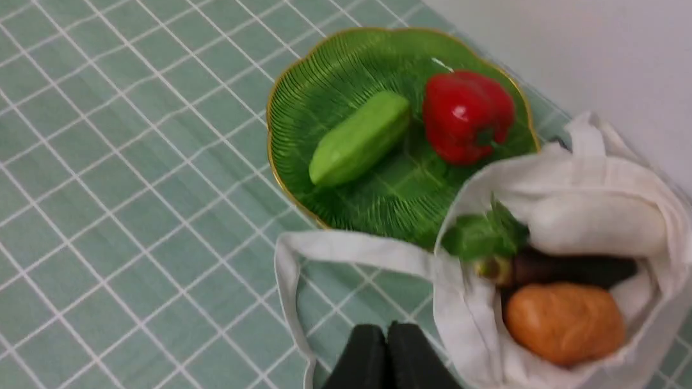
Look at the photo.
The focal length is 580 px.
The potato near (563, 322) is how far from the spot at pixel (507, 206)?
0.099 metres
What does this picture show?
A green leaf-patterned dish holding a red pepper and a long green vegetable sits on a green tiled surface beside an open white cloth bag of produce, with the tip of a dark gripper at the bottom edge.
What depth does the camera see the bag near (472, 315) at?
0.397 metres
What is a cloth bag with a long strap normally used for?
It is normally used for carrying things such as groceries.
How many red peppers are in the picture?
There is one red pepper.
